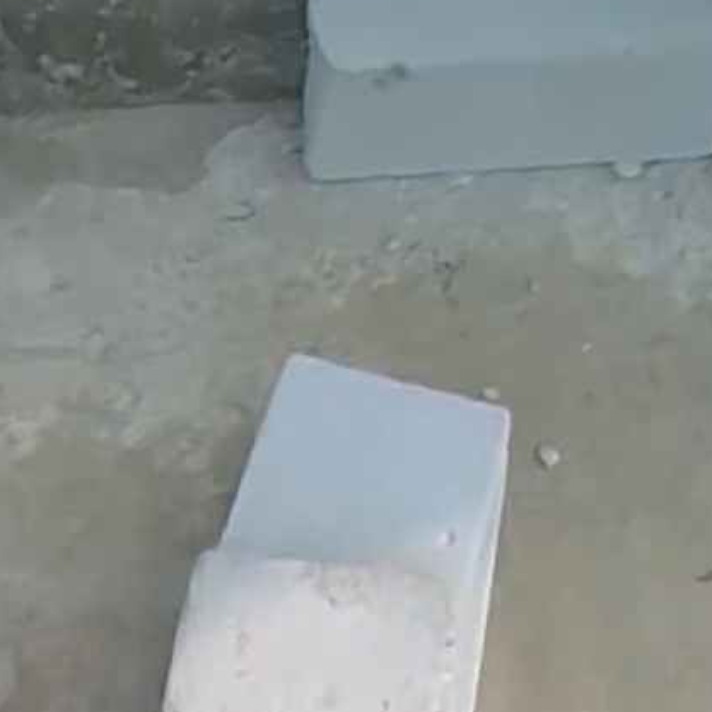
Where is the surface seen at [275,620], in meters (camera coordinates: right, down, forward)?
(-0.056, 0.186, 0.855)

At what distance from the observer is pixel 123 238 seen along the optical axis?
1.326m

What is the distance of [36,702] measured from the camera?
1161mm

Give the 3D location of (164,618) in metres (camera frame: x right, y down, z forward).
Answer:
(-0.184, 0.253, 1.174)

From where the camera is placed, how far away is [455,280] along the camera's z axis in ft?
4.240

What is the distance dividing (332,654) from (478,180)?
633 millimetres

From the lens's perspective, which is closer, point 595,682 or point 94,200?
point 595,682

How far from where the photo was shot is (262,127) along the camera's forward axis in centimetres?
139.4

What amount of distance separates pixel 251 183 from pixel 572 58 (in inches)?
15.20

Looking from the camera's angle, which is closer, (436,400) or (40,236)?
(436,400)

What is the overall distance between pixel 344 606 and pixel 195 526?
0.380 metres

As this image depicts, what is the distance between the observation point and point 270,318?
130.8 centimetres

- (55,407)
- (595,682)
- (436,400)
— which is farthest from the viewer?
(55,407)

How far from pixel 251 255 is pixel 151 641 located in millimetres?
424

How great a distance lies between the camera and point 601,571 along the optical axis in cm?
116.0

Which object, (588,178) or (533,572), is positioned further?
(588,178)

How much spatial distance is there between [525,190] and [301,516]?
52.3 centimetres

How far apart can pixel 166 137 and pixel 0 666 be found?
613 mm

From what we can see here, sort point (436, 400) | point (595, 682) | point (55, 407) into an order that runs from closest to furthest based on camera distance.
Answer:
point (436, 400) → point (595, 682) → point (55, 407)

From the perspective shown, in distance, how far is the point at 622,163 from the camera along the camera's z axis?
129.8 cm

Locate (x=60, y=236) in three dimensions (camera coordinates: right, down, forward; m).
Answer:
(-0.318, -0.128, 1.339)

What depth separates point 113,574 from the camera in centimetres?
120.2

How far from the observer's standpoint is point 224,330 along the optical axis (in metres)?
1.309
